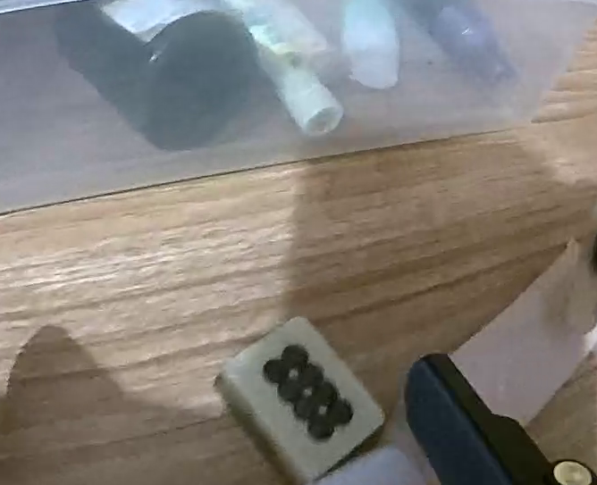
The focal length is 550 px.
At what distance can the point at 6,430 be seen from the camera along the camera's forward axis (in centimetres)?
11.2

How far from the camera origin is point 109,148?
0.446ft

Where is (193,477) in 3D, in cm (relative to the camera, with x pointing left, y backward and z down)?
(2.3, -11.9, 5.6)

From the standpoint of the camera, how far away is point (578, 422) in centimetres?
15.2

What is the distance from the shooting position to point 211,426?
12.7 centimetres

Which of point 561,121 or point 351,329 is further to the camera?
point 561,121

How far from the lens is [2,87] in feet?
0.331

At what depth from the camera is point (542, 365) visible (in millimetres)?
145

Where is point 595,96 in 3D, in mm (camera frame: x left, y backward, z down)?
(-165, -260, -74)

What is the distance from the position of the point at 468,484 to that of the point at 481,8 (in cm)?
12.3

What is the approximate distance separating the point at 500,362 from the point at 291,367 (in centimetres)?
6.0

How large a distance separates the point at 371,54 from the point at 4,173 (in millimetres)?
104

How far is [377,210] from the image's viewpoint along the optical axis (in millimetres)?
177

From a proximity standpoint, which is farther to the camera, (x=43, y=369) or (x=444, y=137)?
(x=444, y=137)

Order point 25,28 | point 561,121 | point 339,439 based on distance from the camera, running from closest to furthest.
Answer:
point 25,28
point 339,439
point 561,121

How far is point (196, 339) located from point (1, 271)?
0.186 feet

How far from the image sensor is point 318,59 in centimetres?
13.7

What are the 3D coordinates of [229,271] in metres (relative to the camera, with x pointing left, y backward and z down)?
(0.019, -0.152, 0.008)

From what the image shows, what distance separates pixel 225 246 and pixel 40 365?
0.201 feet

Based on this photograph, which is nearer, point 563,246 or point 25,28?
point 25,28

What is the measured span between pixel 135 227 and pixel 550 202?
0.157 m

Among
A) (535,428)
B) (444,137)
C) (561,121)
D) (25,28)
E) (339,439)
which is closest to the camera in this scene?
(25,28)

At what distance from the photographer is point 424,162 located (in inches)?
7.70
